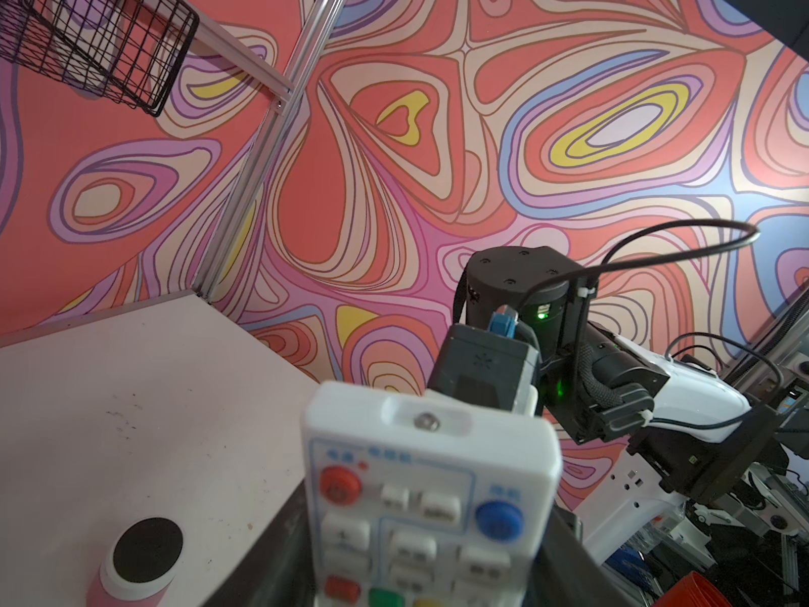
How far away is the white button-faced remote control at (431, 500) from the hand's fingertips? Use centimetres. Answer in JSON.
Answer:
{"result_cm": 3.4}
